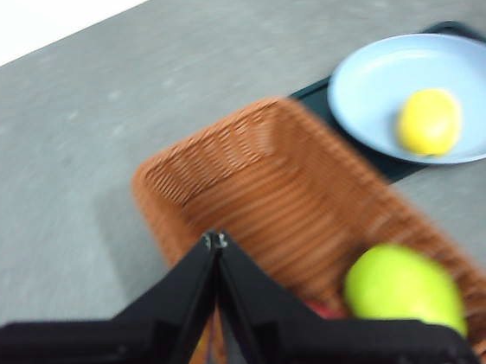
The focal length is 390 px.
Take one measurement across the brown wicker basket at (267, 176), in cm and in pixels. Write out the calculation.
Actual size ≈ 28.7 cm
Edge pixels: (152, 157), (466, 256)
Size in the image = √((466 - 152)² + (256 - 157)²) = 329 px
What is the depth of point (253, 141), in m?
0.441
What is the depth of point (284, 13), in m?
0.615
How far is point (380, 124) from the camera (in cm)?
45.0
